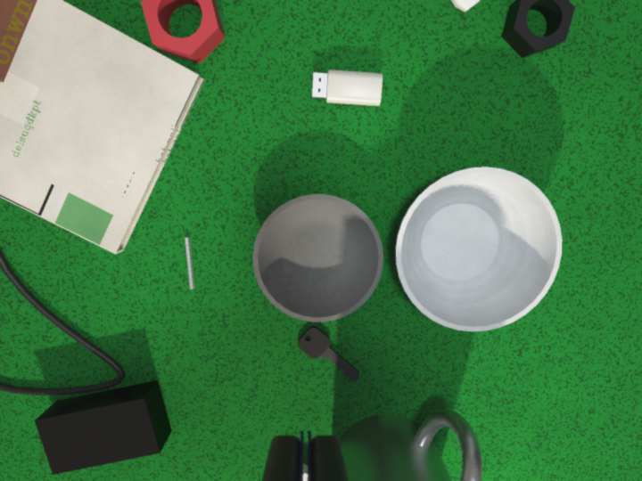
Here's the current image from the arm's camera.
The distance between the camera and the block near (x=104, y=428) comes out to 27.8 centimeters.
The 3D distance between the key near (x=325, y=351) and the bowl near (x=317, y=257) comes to 6.5 centimeters.
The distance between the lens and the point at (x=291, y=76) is 27.0 centimeters.
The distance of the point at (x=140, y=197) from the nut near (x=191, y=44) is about 9.5 centimeters.
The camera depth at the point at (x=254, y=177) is 27.9 centimeters.
